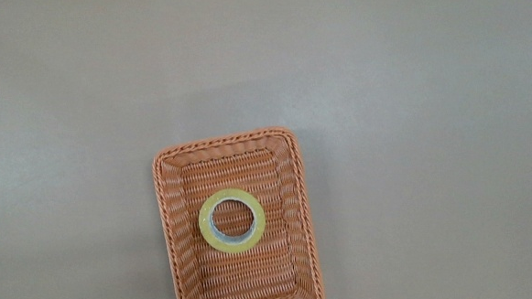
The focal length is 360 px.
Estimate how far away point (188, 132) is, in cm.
64.4
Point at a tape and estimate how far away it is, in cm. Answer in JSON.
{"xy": [223, 242], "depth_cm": 61.5}
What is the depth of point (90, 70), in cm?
64.2
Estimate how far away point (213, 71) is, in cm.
63.5
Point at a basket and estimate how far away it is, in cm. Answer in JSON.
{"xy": [262, 290], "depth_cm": 65.8}
